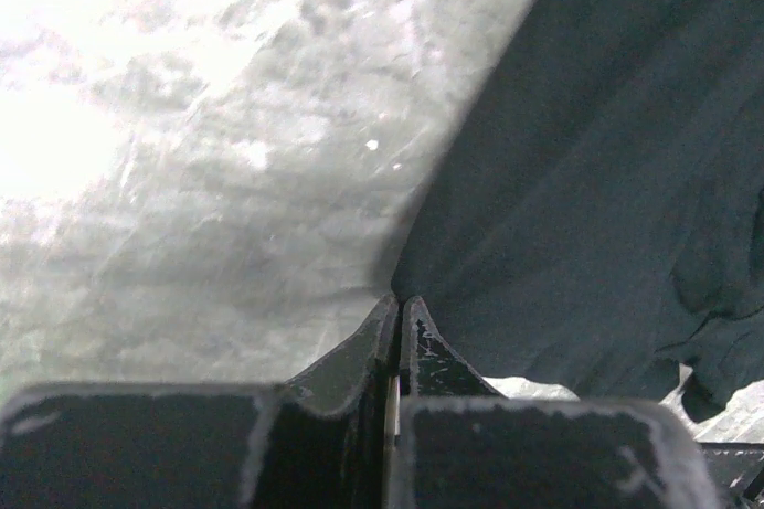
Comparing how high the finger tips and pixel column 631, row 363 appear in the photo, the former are higher.
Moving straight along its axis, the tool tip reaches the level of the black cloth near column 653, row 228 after 0.059 metres.
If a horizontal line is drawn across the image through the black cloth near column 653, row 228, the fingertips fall below it.
